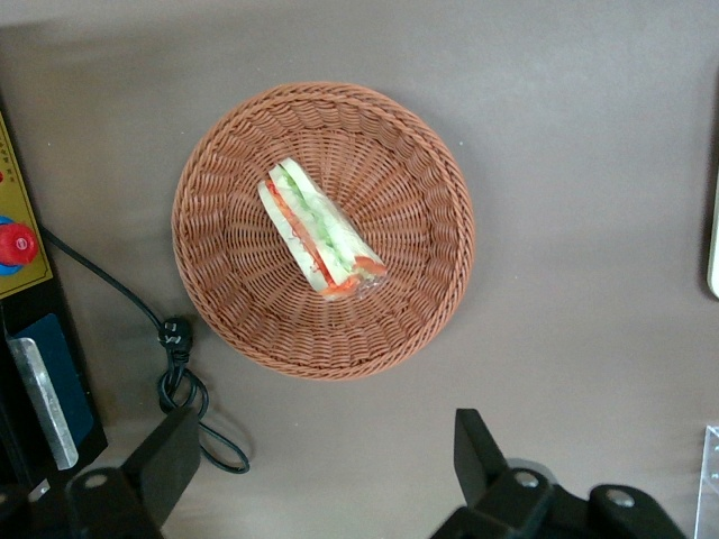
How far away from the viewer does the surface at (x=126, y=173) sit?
I'd say 0.461 meters.

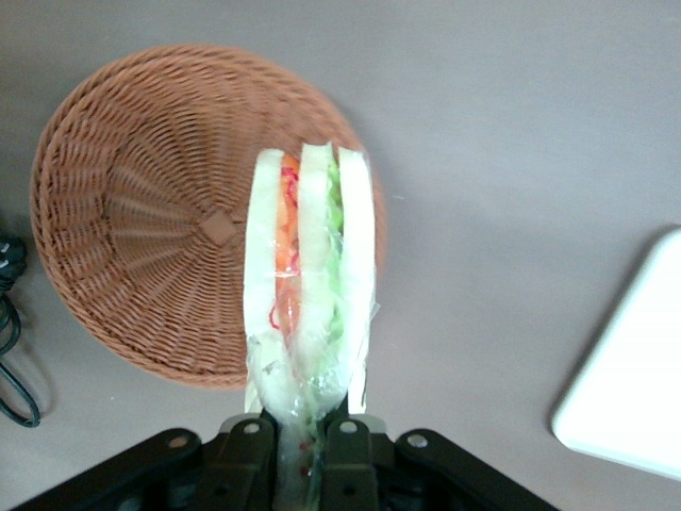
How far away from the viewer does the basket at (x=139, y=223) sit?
I'd say 0.380 meters.

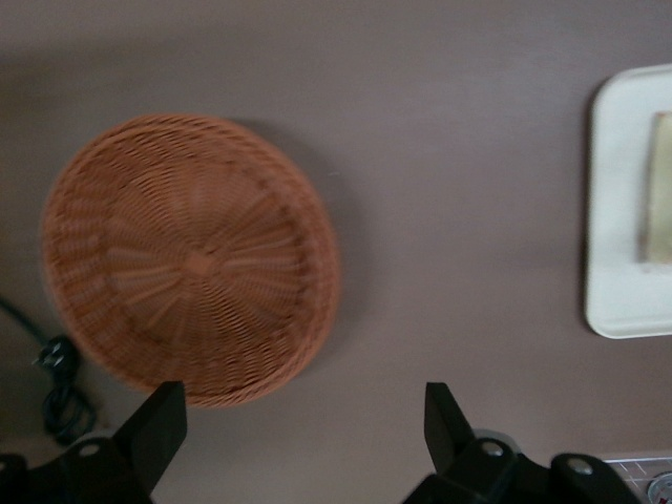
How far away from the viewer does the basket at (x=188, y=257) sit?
I'd say 0.429 meters.

